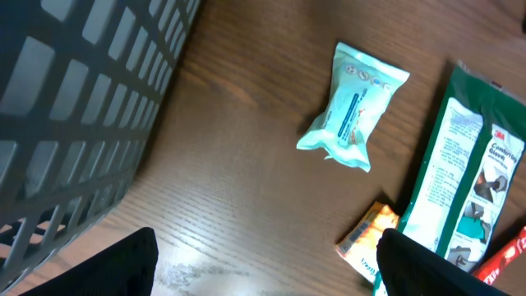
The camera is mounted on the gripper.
Prompt: Shifting the gripper to the camera's left: is that moving closer to the wipes packet at (367, 80)?
Response: No.

Prompt: Which way, left or right, should you tell someone standing in front of the camera and facing it to turn so the grey basket at (90, 54) is straight ahead?
Response: Right.

